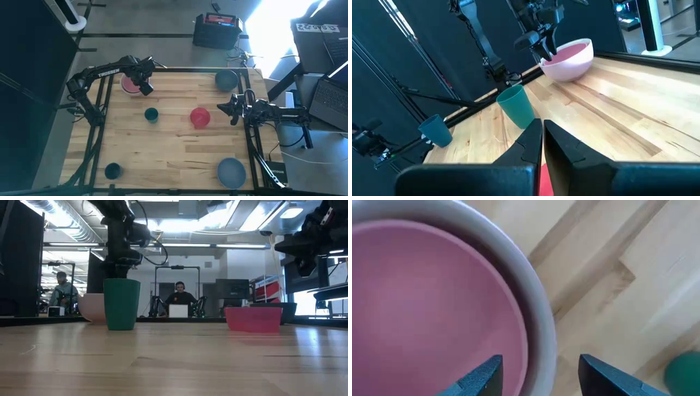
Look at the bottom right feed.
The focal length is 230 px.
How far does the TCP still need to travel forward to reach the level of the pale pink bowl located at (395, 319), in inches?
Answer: around 2.6 in
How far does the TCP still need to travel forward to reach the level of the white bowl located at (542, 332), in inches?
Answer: around 0.9 in
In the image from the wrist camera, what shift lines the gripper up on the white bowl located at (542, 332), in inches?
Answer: 0.2 in to the right, then 0.3 in up
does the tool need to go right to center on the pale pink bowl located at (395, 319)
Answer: no
